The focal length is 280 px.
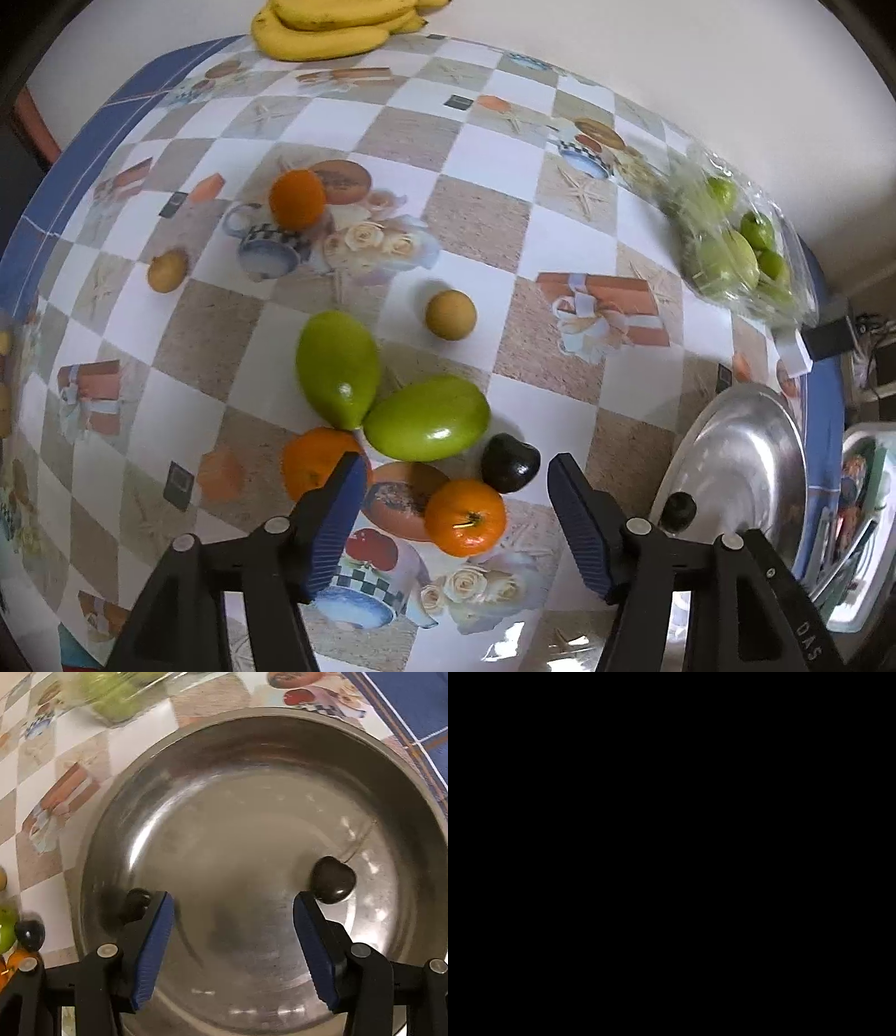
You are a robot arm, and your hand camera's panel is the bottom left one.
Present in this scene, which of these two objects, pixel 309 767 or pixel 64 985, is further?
pixel 309 767

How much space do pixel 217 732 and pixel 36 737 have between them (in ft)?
0.787

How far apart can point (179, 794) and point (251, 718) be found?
71mm

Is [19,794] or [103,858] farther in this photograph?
[19,794]

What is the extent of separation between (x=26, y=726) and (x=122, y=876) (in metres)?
0.268

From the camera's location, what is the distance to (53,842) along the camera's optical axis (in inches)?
8.37

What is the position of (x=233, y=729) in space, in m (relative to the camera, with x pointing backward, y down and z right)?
(-0.166, -0.080, 0.006)

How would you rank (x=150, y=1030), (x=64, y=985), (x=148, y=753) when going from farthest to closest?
(x=148, y=753)
(x=150, y=1030)
(x=64, y=985)

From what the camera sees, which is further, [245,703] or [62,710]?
[62,710]

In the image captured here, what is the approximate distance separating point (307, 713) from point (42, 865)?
9.62 inches

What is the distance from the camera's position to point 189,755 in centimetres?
17.5

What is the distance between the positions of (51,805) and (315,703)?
0.249 meters

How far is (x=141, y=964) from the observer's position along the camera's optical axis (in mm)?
77

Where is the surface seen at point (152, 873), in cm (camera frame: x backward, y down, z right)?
(-18.4, 1.4, -4.8)

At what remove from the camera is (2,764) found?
261 millimetres

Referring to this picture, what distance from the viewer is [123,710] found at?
0.204 meters

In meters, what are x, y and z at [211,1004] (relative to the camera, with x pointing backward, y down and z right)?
(-0.160, 0.097, -0.008)

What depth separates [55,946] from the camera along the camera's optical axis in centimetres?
19.2

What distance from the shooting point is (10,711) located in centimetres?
29.1

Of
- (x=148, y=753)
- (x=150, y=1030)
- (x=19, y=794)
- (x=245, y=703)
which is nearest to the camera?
(x=150, y=1030)

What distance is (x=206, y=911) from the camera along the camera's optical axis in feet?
0.570

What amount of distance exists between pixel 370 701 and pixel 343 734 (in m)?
0.075

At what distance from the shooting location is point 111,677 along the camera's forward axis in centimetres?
19.6
